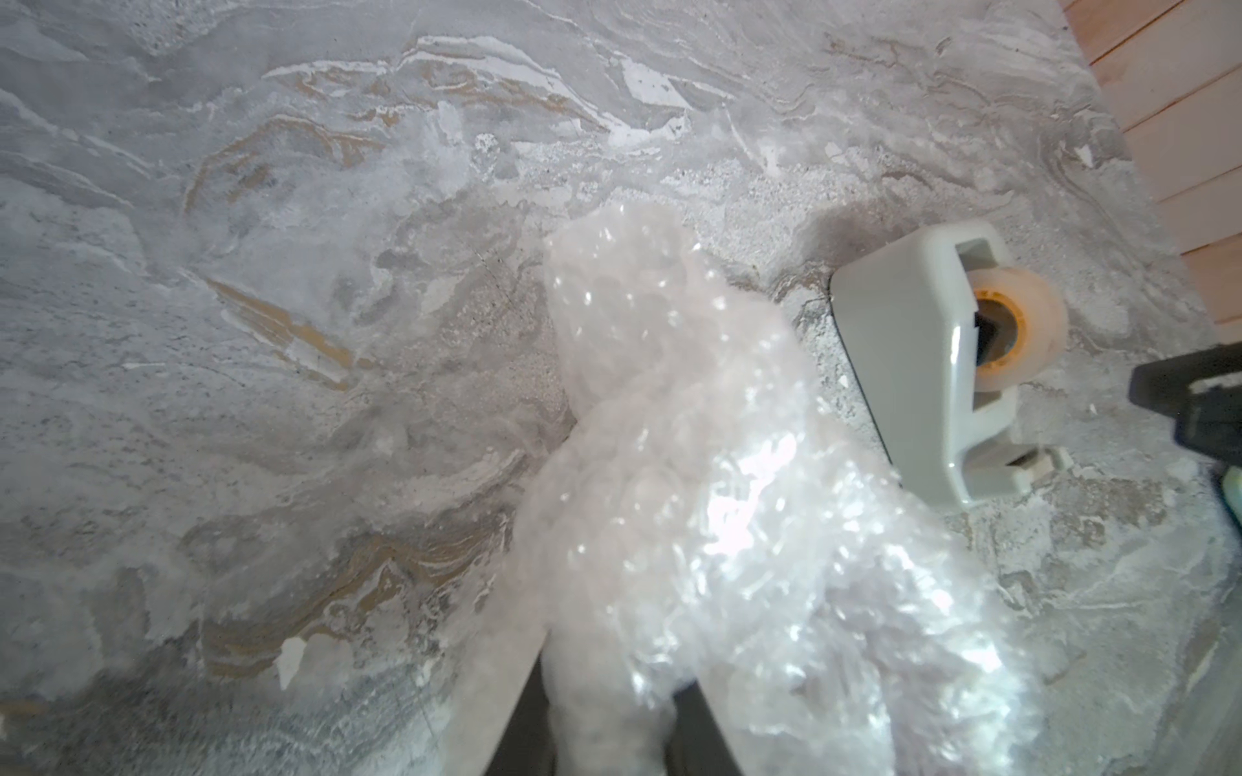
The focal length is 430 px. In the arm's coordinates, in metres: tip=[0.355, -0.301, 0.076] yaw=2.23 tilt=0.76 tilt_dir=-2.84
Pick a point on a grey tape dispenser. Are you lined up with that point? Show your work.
Grey tape dispenser: at (907, 350)
Where the gripper would land if it went straight down: (556, 590)
Error right in the image: about 0.143 m
Error up in the image: about 0.087 m
Image right, in the arm's axes = (cos(yaw), sin(yaw)) = (cos(2.23), sin(2.23)) = (-0.612, 0.790)
Image up, in the arm's axes = (-sin(yaw), cos(yaw)) = (-0.790, -0.612)
Move = error right * image right + error up * image up = 0.143 * (-0.612, 0.790) + 0.087 * (-0.790, -0.612) = (-0.156, 0.060) m
Goal = tip + move = (0.355, -0.301) + (-0.156, 0.060) = (0.199, -0.241) m
Length of the move = sqrt((-0.156)^2 + 0.060^2) = 0.167 m
Lined up (within 0.02 m)? 0.167 >= 0.02, so no
